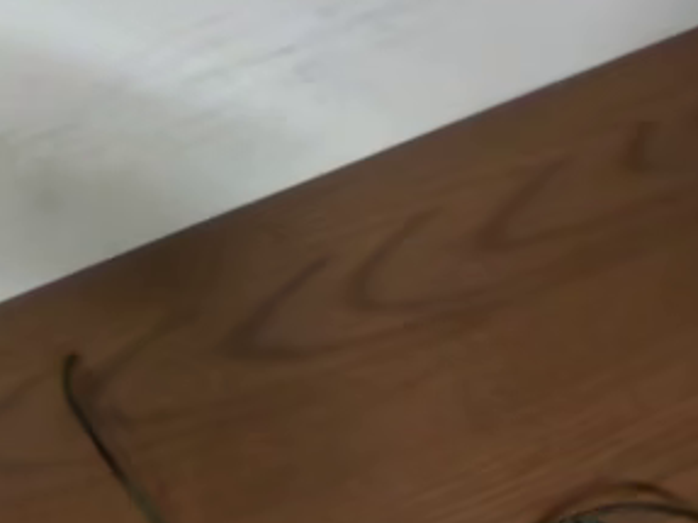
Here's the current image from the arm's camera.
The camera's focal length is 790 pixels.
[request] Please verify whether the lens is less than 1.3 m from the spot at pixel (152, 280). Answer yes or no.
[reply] yes
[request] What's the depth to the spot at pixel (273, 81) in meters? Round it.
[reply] 0.51
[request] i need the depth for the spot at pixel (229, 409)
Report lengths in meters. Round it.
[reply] 0.52
